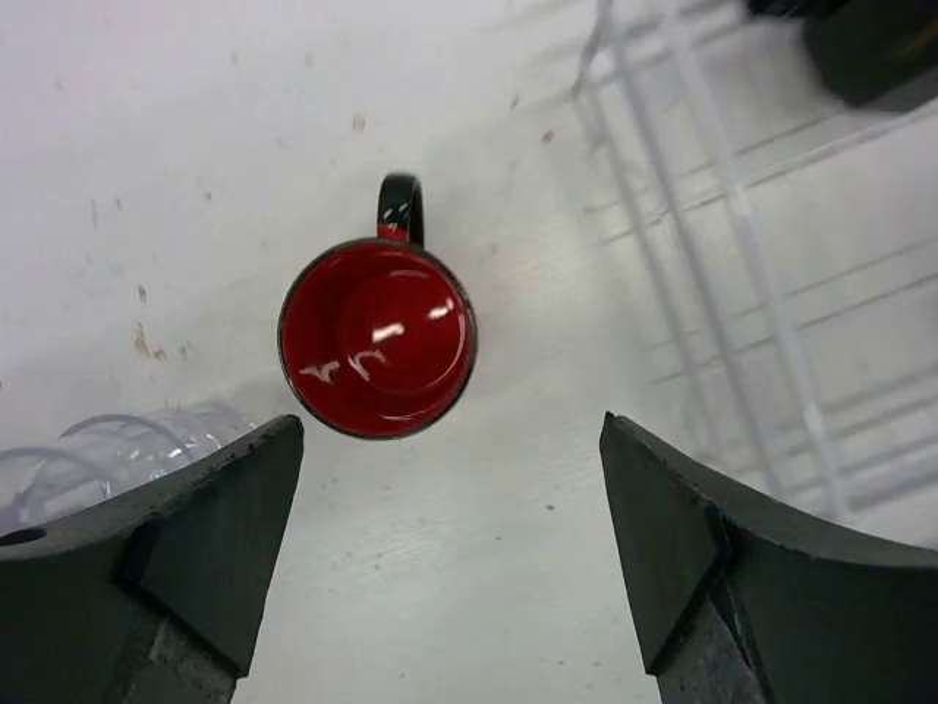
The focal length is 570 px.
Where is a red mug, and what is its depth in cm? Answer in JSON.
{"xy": [375, 330], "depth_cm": 32.9}
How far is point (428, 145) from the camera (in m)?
0.323
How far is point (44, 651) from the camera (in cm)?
6.2
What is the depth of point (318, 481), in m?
0.340
